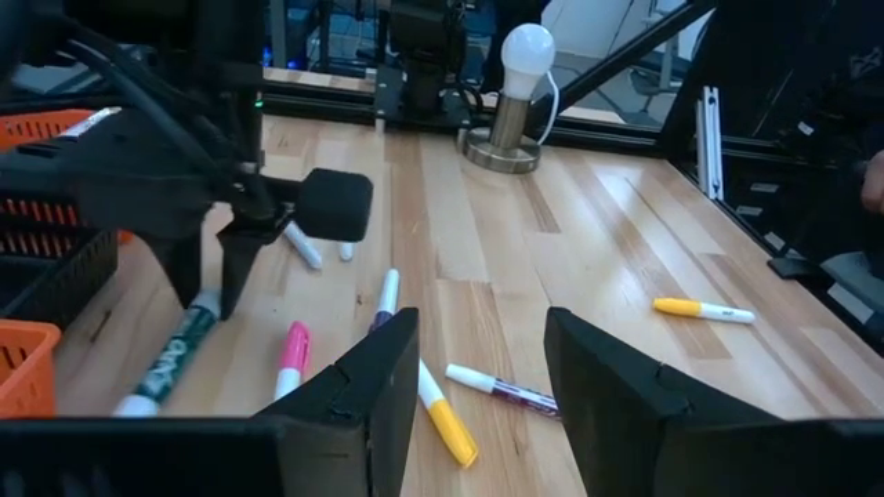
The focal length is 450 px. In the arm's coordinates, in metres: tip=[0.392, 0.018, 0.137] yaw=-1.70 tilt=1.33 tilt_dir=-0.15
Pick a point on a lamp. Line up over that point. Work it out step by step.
Lamp: pixel (514, 86)
Going straight down, the gripper lands: below the picture
Gap right in the picture ~ 0.071 m
Gap up in the picture ~ 0.441 m
Picture right, in the arm's axes = (cos(yaw), sin(yaw)) = (cos(-1.70), sin(-1.70)) = (-0.129, -0.992)
Picture up, in the arm's axes = (-sin(yaw), cos(yaw)) = (0.992, -0.129)
Move = gap right * picture right + gap up * picture up = 0.071 * (-0.129, -0.992) + 0.441 * (0.992, -0.129) = (0.428, -0.127) m
New position = tip + move = (0.392, 0.018) + (0.428, -0.127) = (0.820, -0.109) m
Length of the move = sqrt(0.428**2 + (-0.127)**2) = 0.446 m
Lined up already (within 0.02 m)? 0.446 >= 0.02, so no
